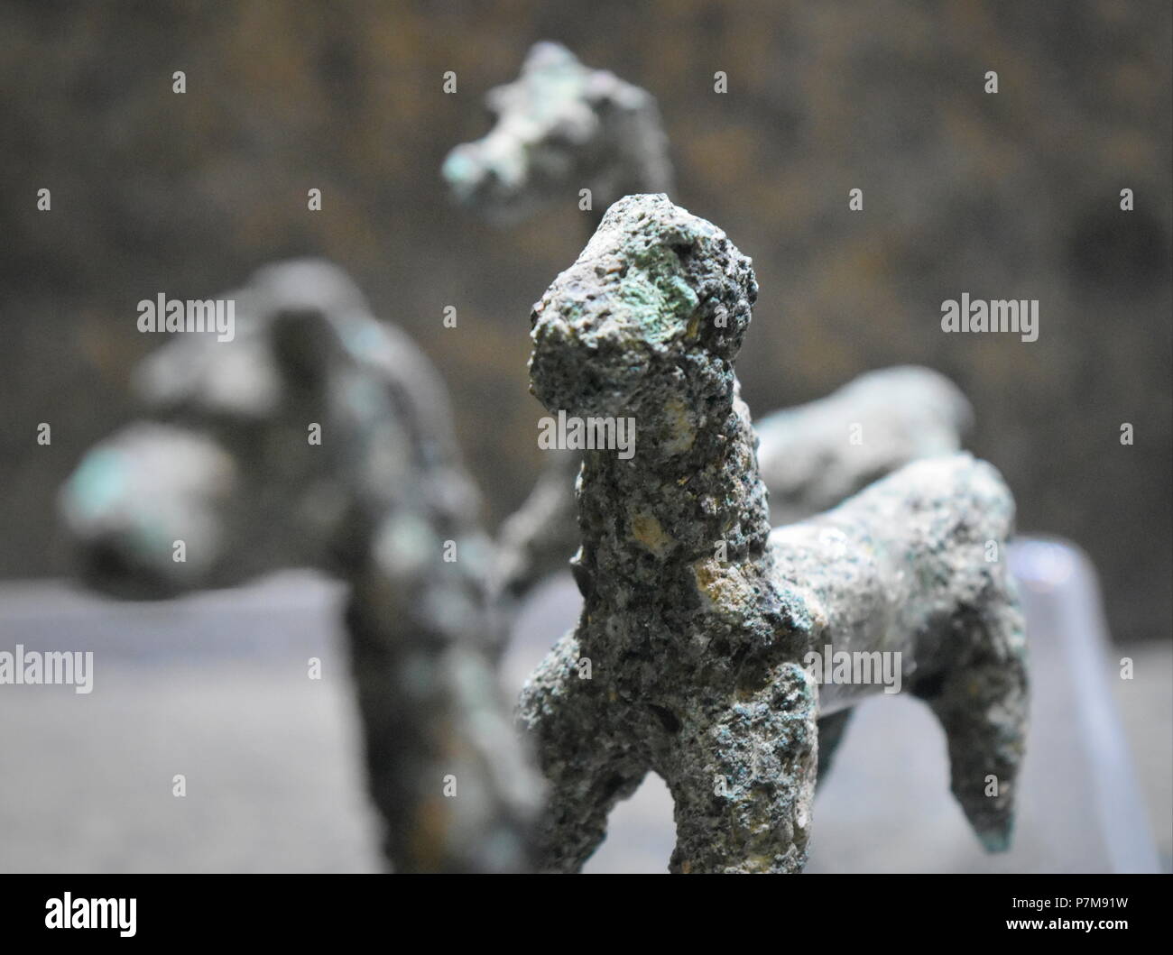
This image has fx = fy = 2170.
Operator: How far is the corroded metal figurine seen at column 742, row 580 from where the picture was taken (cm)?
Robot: Depth: 19.2 cm.
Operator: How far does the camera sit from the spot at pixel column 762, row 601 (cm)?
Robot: 19.2 cm.
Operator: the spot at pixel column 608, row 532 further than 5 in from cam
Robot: Yes
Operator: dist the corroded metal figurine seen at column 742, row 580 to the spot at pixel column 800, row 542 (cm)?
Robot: It's about 1.7 cm.
